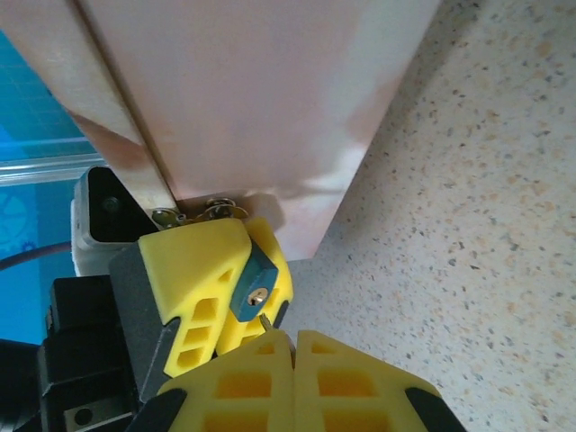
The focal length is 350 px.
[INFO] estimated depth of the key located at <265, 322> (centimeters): 14.3
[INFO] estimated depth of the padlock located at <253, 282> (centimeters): 12.0
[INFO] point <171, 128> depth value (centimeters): 9.1
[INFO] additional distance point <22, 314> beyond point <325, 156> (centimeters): 59.2
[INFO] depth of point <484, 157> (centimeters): 12.7
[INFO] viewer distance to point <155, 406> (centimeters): 5.9
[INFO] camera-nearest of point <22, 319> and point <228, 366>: point <228, 366>
